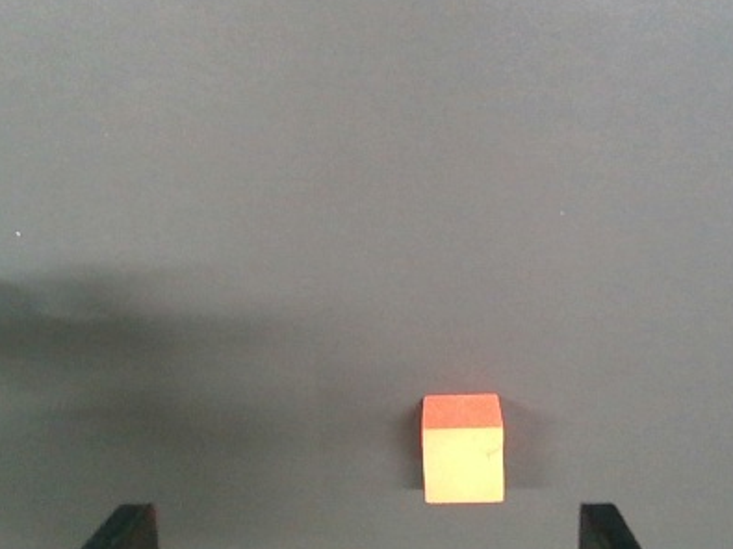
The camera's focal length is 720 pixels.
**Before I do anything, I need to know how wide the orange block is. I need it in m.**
approximately 0.058m

